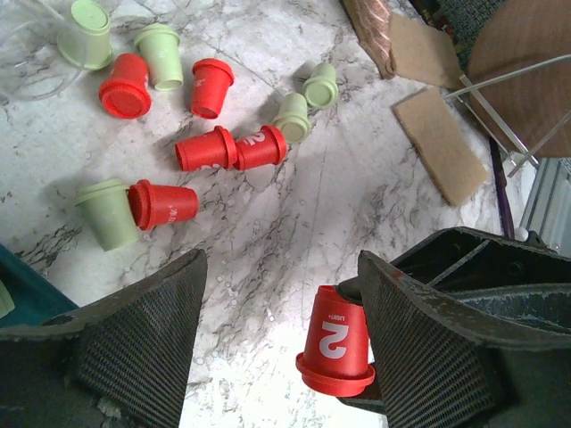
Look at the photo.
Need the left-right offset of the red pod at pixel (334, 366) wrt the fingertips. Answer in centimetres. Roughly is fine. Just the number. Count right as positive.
3
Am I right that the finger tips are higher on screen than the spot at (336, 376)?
yes
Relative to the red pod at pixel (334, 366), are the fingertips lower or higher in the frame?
higher
